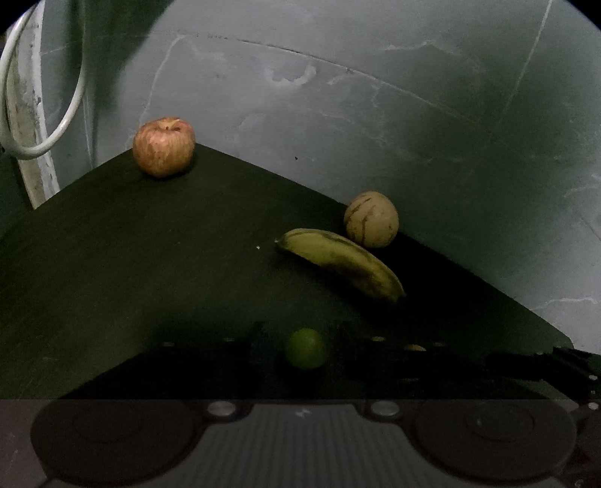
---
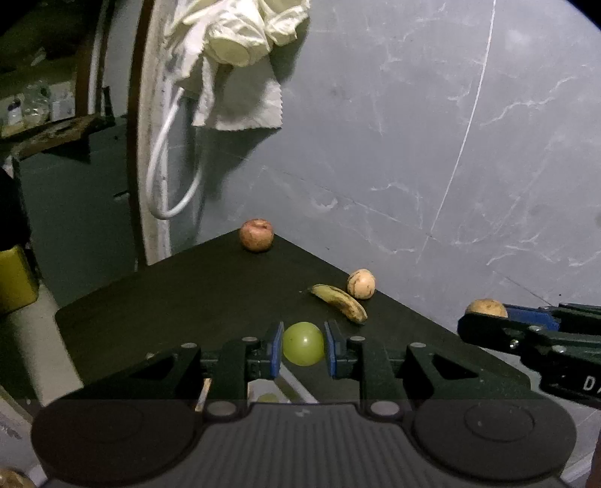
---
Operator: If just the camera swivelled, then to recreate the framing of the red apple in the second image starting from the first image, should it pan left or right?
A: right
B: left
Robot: B
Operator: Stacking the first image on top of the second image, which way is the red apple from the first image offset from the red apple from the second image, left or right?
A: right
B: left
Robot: B
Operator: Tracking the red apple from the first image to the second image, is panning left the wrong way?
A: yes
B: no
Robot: A
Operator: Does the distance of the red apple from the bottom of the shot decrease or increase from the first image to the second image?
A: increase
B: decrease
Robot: B
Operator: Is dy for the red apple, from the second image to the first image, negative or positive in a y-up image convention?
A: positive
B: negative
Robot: A
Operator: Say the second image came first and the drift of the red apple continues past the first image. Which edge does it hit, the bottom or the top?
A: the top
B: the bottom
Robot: A
